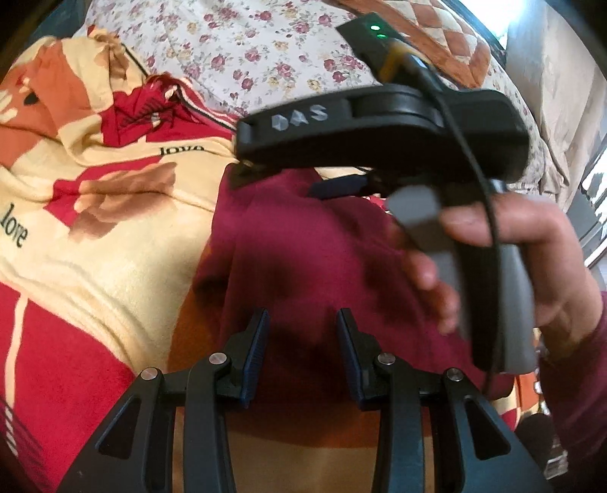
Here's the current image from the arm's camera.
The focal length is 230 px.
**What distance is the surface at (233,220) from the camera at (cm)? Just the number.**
14.4

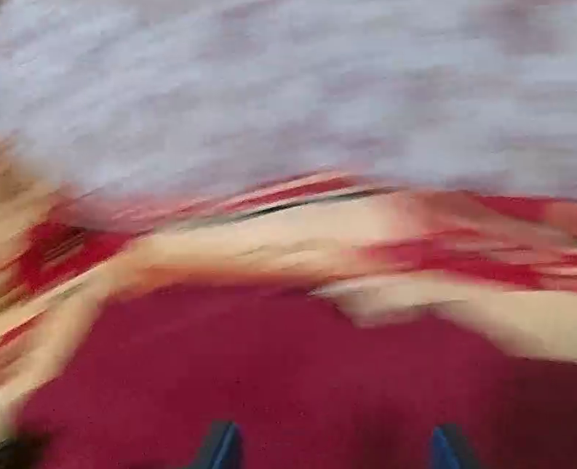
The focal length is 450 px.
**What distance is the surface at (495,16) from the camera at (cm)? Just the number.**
28.7

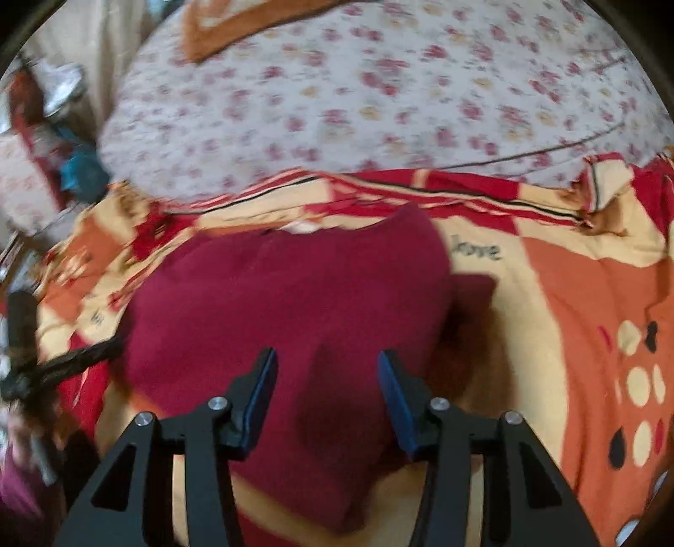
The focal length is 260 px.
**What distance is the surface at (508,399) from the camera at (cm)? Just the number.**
13.3

